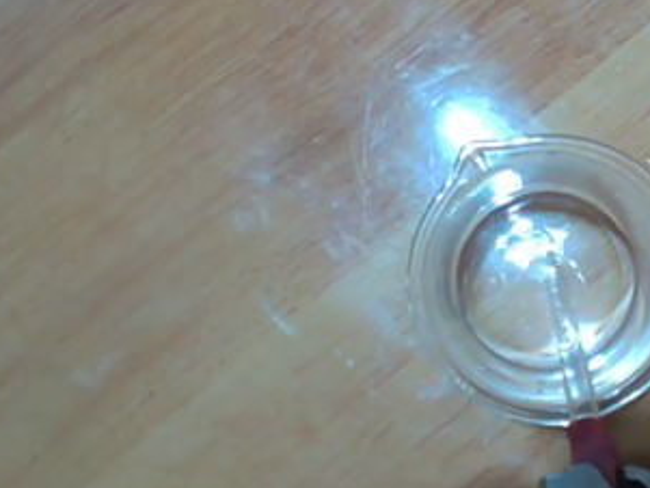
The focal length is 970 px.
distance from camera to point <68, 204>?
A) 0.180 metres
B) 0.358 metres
B
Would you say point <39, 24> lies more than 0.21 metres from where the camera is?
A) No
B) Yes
B
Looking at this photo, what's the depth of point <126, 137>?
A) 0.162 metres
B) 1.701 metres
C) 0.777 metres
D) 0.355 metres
D
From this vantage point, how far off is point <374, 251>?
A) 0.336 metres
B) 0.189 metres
A
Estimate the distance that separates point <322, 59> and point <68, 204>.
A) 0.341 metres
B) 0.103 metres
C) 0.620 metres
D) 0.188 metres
B
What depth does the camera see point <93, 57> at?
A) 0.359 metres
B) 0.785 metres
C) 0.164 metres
A
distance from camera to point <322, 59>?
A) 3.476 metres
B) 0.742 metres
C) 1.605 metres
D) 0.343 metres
D
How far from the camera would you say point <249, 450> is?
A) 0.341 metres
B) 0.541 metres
A
